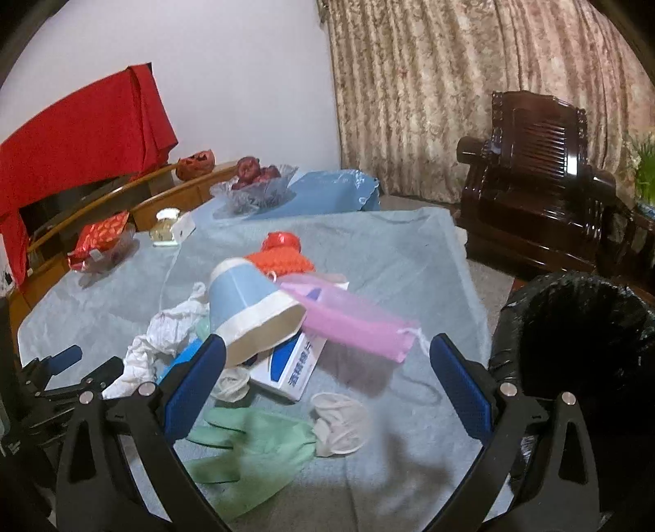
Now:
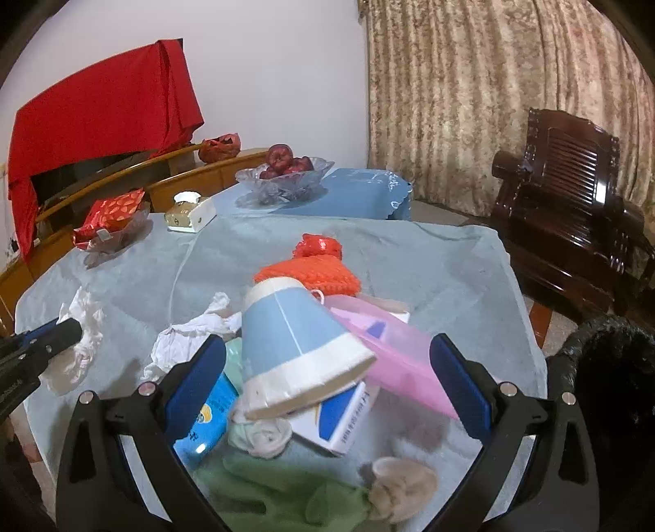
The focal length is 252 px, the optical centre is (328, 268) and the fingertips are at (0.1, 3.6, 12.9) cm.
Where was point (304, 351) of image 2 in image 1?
[249, 305]
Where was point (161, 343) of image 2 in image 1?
[154, 326]
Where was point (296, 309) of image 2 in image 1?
[244, 278]
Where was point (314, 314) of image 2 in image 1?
[258, 280]
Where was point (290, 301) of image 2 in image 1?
[240, 273]
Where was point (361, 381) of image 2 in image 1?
[300, 332]
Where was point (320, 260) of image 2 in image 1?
[278, 250]
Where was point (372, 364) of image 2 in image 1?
[305, 315]
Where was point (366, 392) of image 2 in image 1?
[308, 342]
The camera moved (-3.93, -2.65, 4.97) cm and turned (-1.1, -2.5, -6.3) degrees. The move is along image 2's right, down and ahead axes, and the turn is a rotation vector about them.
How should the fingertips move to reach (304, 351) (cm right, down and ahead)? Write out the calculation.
Match in image 1: (249, 305)
Lens distortion: small
Corrected for the turn = (249, 305) rotated by (1.1, 2.5, 6.3) degrees = (258, 291)
Shift in y = 291 - 351 = -60 px
Pixels from centre = 291 - 268 = 23 px
Depth = (focal length * move down - pixels from centre * move ahead) / shift = (252 * (-2.65) - 23 * 4.97) / (-60) = (-667.8 - 114.31) / (-60) = -782.11 / (-60) = 13.0 cm
Right of the camera ~ -1.3 cm
Down from the camera ~ 4.5 cm
From the fingertips = (right, down, depth) - fingertips = (-1.3, 4.5, 13.0) - (0.1, 3.6, 12.9) = (-1.4, 0.9, 0.1) cm
If I closed now, would that point be between the fingertips? yes
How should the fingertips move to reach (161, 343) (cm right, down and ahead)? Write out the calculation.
Match in image 1: (154, 326)
Lens distortion: too large to triangulate
Depth by eye ~ 17.7 cm
Right of the camera ~ -14.5 cm
Down from the camera ~ 6.6 cm
From the fingertips = (right, down, depth) - fingertips = (-14.5, 6.6, 17.7) - (0.1, 3.6, 12.9) = (-14.6, 3.0, 4.8) cm
If I closed now, would that point be between the fingertips? no
